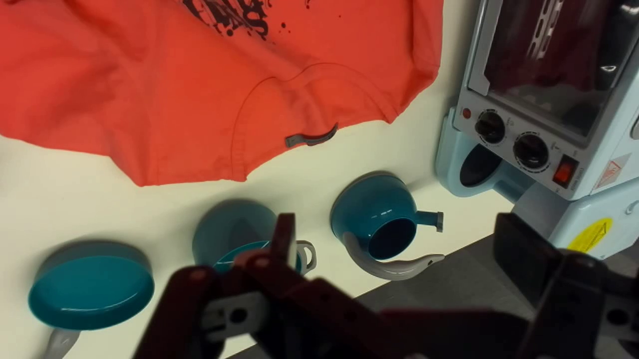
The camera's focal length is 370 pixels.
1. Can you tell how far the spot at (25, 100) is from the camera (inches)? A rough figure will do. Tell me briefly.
Somewhere near 11 inches.
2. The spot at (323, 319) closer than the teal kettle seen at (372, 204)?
Yep.
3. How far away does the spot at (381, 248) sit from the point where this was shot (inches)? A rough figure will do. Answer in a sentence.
It's 20 inches away.
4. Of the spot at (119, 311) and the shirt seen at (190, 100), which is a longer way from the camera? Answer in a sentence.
The spot at (119, 311) is the more distant one.
